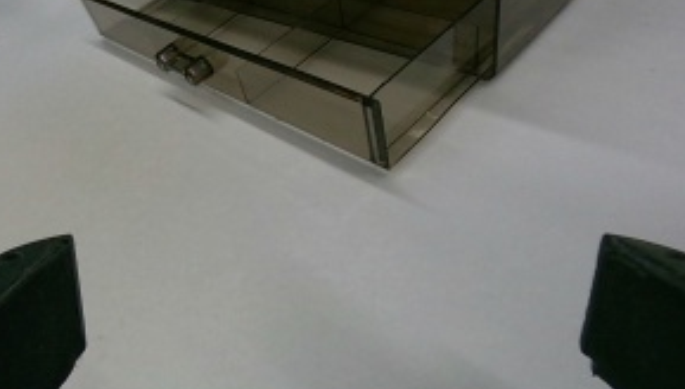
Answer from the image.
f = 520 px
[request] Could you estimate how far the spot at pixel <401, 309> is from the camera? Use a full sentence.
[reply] Seen from the camera, the spot at pixel <401, 309> lies at a depth of 5.9 inches.
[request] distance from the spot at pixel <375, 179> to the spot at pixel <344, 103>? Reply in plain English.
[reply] Straight-line distance, the spot at pixel <375, 179> to the spot at pixel <344, 103>: 1.2 inches.
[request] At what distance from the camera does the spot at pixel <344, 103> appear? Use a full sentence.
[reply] In this image, the depth of the spot at pixel <344, 103> is roughly 7.0 inches.
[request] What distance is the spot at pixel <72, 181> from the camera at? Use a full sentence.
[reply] As far as I can tell, the spot at pixel <72, 181> is 8.6 inches from the camera.
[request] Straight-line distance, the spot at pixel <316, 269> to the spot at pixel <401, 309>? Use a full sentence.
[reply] The actual distance between the spot at pixel <316, 269> and the spot at pixel <401, 309> is close to 1.2 inches.
